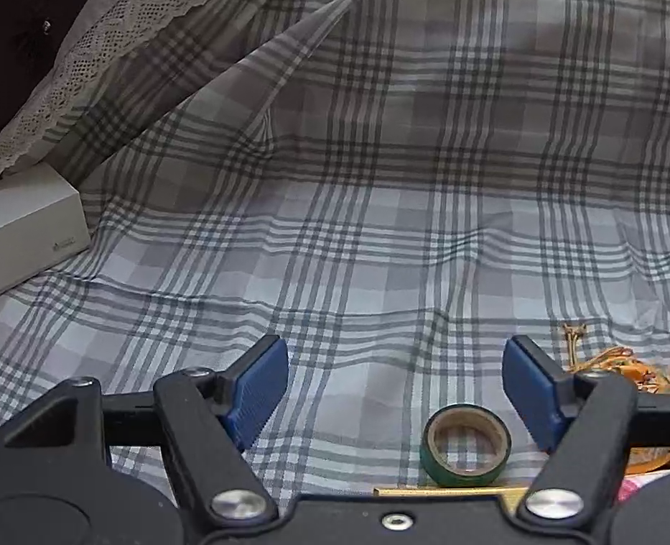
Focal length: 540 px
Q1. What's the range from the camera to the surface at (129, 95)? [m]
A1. The camera is 0.441 m from the surface at (129, 95).

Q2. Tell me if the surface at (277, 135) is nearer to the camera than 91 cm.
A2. Yes

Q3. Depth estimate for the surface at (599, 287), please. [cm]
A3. It's roughly 38.1 cm from the lens.

